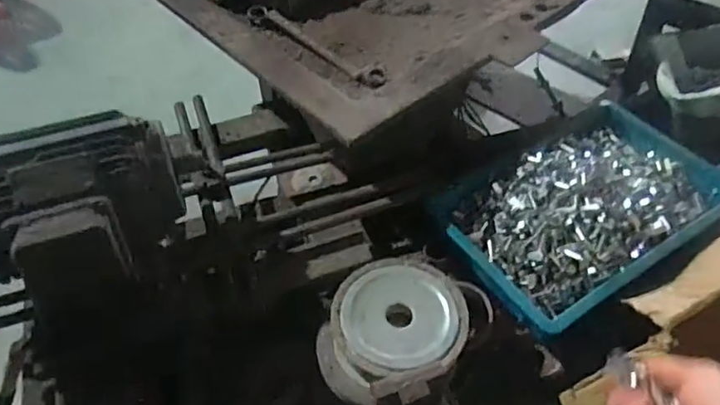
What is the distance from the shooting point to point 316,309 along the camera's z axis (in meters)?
0.854

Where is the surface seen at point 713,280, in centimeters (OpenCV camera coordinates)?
(39.5, 8.7, 66.4)

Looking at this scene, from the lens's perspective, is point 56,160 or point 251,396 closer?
point 56,160

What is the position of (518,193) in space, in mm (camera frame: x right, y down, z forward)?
(221, -12, 824)

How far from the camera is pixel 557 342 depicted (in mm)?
884

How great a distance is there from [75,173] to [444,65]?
49.1 centimetres

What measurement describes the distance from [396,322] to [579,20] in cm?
220.4

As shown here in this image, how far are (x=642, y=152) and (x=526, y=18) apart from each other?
0.882 feet

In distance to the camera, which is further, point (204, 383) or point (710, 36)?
point (710, 36)

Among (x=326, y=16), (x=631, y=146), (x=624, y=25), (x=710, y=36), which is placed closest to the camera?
(x=631, y=146)

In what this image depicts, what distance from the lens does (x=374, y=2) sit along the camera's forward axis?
3.359 feet

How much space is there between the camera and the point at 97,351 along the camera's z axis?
0.717 metres

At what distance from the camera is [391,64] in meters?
0.896

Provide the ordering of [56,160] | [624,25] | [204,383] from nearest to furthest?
[56,160] → [204,383] → [624,25]

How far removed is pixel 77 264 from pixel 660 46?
1.102 meters

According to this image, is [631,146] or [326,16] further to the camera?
[326,16]

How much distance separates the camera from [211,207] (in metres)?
0.840

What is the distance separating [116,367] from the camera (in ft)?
2.330

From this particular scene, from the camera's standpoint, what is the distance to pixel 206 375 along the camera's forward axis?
763 mm

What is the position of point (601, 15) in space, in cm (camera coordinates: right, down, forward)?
(100.0, -77.5, 243.3)

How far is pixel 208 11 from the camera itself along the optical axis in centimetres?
99.9

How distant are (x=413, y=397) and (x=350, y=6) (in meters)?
0.724

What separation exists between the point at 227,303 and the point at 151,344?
11.3cm
